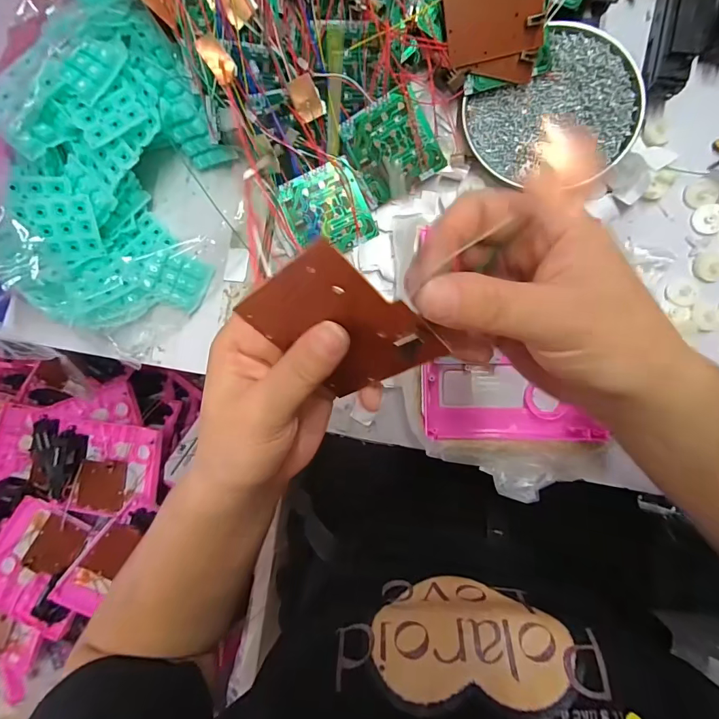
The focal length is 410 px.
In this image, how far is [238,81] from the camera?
295 millimetres

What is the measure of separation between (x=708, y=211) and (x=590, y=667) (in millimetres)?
331

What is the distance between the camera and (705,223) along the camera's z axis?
1.014 ft

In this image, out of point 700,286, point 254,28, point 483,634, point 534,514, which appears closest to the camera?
point 483,634

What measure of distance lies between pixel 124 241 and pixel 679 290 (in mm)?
479

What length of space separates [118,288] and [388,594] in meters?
0.313

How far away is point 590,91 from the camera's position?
309 millimetres

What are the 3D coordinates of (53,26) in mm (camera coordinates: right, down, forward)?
(-234, -256, 299)

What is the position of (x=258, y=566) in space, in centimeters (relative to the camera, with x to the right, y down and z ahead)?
(-15.1, 31.0, 65.4)

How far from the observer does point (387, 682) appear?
215 mm

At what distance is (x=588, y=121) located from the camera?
31.4 cm

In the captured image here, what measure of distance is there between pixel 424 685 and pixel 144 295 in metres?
0.343

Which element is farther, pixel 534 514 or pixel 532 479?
pixel 534 514

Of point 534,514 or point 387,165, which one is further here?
point 534,514

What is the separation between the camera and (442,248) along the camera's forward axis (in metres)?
0.156

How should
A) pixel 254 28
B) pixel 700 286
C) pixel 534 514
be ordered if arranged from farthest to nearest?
pixel 534 514 → pixel 700 286 → pixel 254 28

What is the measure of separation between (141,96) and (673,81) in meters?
0.410

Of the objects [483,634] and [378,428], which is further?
[378,428]

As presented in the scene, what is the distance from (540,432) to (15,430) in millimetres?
793

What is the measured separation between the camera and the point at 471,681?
216 millimetres

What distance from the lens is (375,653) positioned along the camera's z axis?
0.225 m

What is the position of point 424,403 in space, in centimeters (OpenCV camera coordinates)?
(5.1, 3.2, 31.8)

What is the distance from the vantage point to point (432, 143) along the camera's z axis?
1.042ft
